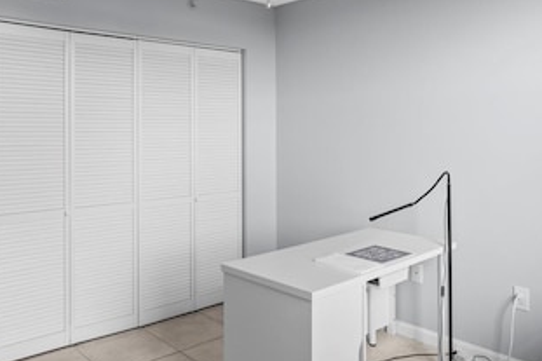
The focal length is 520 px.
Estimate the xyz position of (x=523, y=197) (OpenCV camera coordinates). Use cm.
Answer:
(148, 9, 305)

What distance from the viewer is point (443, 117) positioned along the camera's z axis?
3380mm

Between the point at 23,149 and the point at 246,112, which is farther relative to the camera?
the point at 246,112

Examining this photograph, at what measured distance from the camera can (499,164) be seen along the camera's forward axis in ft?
10.3

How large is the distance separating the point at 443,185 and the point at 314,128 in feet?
4.15

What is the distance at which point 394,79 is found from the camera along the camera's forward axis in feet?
12.0

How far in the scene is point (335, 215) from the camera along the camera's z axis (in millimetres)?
4206

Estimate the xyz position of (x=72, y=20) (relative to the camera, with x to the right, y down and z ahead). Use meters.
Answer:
(-1.30, -1.06, 3.39)

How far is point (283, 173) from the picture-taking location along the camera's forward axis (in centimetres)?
467

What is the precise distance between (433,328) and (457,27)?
199cm

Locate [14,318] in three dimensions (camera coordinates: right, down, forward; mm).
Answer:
(-1592, 841, 3422)

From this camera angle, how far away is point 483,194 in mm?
3227

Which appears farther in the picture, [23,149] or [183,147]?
[183,147]

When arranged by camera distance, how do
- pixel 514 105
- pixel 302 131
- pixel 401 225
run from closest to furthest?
pixel 514 105 → pixel 401 225 → pixel 302 131

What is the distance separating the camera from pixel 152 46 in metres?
3.88

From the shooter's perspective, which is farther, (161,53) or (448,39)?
(161,53)

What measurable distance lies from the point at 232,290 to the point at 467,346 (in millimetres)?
1676

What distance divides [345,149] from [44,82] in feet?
7.18

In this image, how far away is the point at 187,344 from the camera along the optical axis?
373 centimetres

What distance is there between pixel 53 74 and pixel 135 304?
1.75 meters

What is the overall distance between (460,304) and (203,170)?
2.16m

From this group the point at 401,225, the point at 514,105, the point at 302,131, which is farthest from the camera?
the point at 302,131

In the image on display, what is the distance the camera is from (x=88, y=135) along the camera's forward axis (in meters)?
3.62
